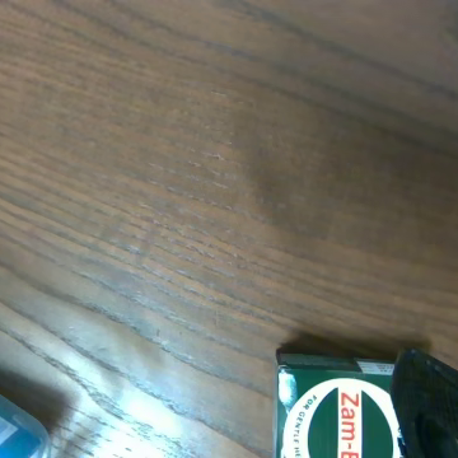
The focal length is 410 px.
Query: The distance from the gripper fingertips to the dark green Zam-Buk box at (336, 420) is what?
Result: About 0.119 m.
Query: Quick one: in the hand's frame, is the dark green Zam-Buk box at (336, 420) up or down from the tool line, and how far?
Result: 0.081 m down.
